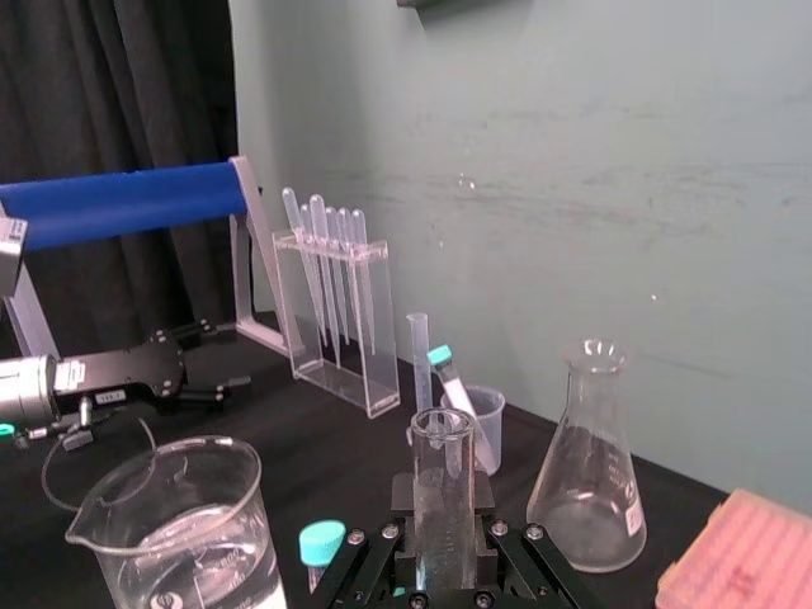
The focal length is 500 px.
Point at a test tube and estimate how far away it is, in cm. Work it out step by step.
Pixel: (454, 565)
Edge pixels: (414, 501), (472, 500)
Size in pixels = √((472 − 414)² + (501 − 500)²) = 58 px
True size ≈ 1.7 cm
Distance from the camera = focal length × true size ÷ size in pixels = 500 × 1.7 ÷ 58 = 14.7 cm
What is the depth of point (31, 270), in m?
1.010
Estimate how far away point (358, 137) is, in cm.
105.0
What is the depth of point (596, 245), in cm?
71.5
